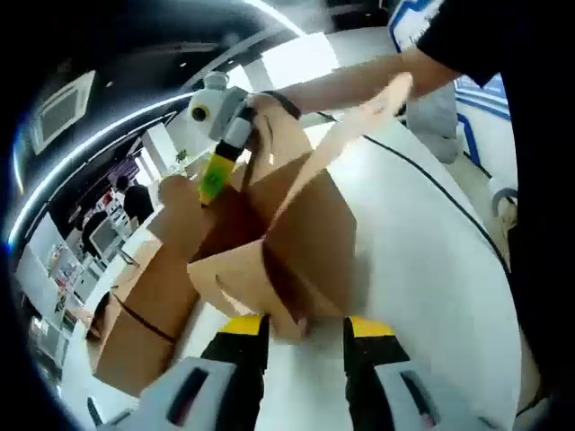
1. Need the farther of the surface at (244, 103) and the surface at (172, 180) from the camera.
surface at (244, 103)
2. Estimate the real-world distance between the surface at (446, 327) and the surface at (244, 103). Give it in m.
0.297
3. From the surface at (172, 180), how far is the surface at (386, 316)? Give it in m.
0.219
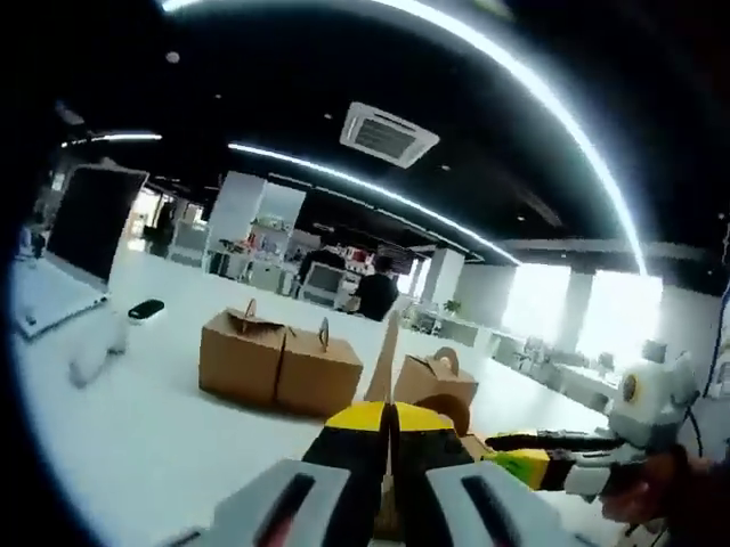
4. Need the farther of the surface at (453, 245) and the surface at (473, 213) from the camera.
surface at (453, 245)
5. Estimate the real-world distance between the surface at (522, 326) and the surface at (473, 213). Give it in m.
2.632
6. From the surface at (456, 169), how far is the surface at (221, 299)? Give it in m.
3.006
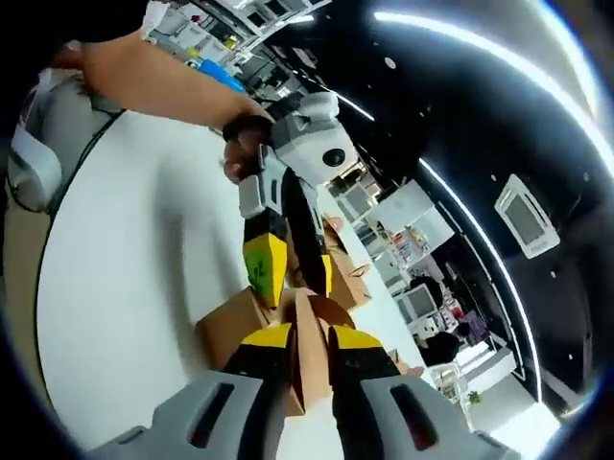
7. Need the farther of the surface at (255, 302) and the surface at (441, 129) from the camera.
surface at (441, 129)
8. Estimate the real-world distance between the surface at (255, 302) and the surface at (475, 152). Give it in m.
3.117
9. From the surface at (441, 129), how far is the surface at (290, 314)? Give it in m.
3.394
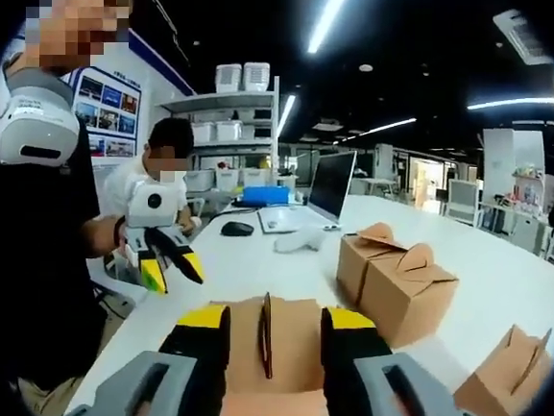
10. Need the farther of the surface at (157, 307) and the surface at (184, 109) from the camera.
surface at (184, 109)
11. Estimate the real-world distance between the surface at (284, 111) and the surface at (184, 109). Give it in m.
2.877
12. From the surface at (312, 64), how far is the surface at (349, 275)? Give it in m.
3.361
